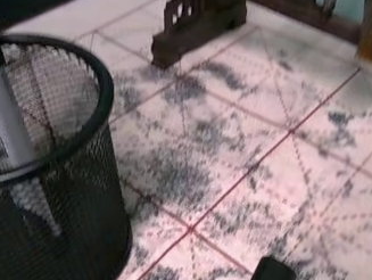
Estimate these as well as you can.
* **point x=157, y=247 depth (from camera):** 0.229 meters
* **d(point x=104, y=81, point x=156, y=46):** 0.168 meters
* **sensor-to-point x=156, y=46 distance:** 0.336 meters
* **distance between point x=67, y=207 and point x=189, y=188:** 0.100 meters
